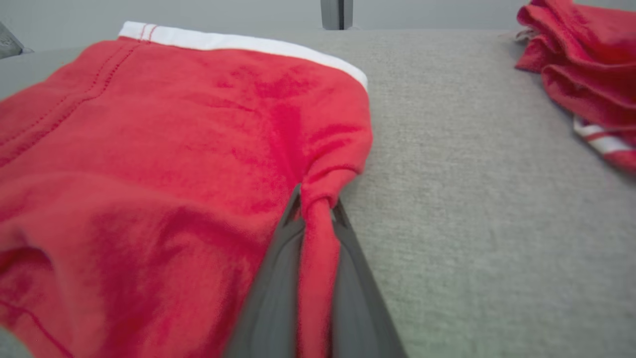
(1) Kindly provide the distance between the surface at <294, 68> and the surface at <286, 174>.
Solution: approximately 2.9 inches
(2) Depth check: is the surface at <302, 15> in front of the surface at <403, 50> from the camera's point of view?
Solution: no
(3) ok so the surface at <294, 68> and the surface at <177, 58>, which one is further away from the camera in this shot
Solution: the surface at <177, 58>
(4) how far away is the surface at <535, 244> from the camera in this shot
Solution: approximately 3.6 inches
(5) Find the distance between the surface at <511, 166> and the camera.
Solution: approximately 4.5 inches
